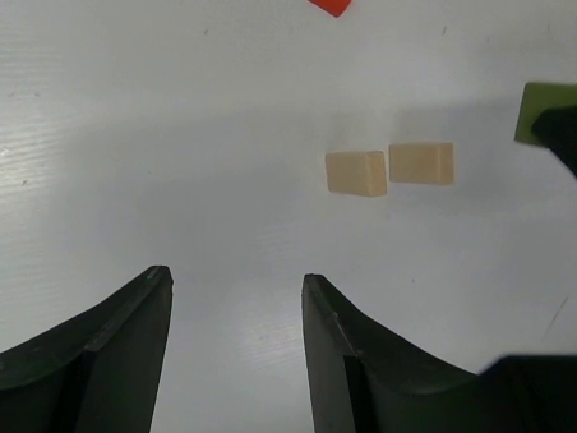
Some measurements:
1. Let me know the depth of point (369,323). (in centimetres) Format: JSON
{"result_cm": 10.3}
2. Find the depth of point (217,88). (in centimetres) Format: JSON
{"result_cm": 35.2}
3. distance camera the dark green block @ (539,98)
(in centimetres) Format: JSON
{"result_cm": 24.3}
4. I want to know how far point (235,249) is from the camera. (in centimetres) Format: JSON
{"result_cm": 36.9}
5. Estimate the distance that separates the dark green block @ (539,98) and point (217,88). (in centimetres) Format: JSON
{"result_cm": 20.3}
6. Give the depth of point (180,249) relative to the camera. (in centimetres) Format: JSON
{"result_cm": 35.2}
7. What's the distance to point (24,194) from the camera position? (in centimetres) Format: JSON
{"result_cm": 30.8}
8. Distance of point (369,323) relative to point (235,249)? (in centimetres) Format: JSON
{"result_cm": 27.2}
